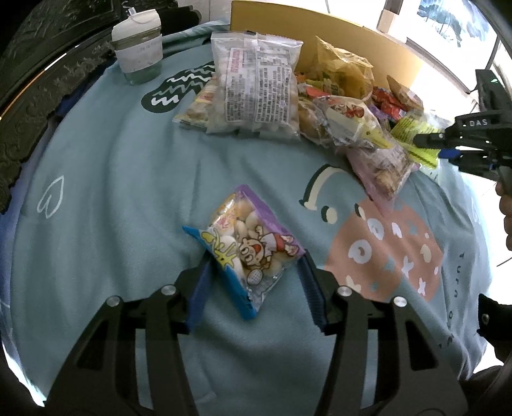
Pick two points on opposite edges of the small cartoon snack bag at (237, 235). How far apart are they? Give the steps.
Real span ≈ 5.9 cm
Edge pixels: (218, 208), (274, 285)
Span in pixels = √((274 − 218)² + (285 − 208)²) = 95 px
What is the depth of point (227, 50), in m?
0.14
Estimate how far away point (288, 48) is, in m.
0.14
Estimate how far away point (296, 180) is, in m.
0.16
